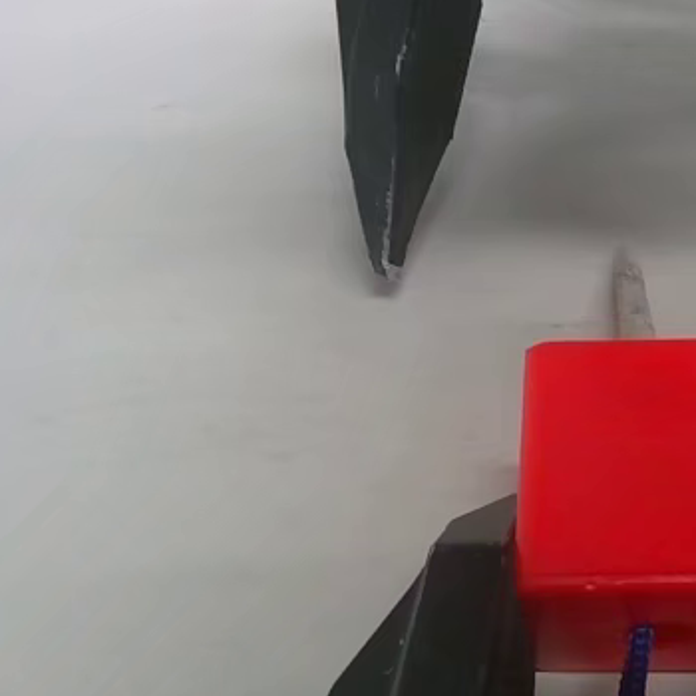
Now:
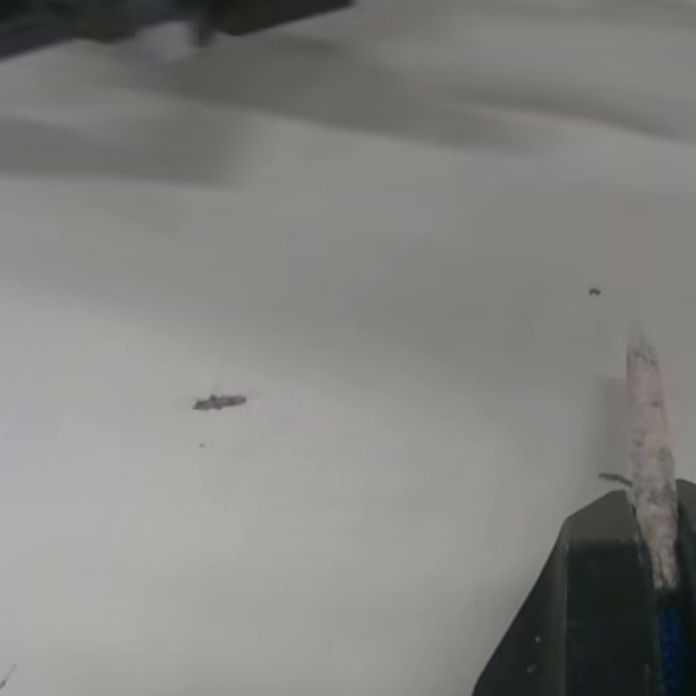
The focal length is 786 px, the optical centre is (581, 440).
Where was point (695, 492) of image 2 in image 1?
on the gripper
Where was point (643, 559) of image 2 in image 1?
on the gripper
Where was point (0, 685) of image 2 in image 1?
out of view
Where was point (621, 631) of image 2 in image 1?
on the gripper
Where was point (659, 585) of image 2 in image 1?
on the gripper
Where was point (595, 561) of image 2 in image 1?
on the gripper
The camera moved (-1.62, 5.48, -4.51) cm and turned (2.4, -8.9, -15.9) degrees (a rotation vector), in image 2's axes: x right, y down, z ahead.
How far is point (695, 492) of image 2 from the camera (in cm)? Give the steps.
Match in image 1: it moves with the camera, so can't triangulate
Depth by eye: about 8.8 cm
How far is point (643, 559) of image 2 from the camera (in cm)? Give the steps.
Match in image 1: it moves with the camera, so can't triangulate
Depth by eye: about 7.3 cm
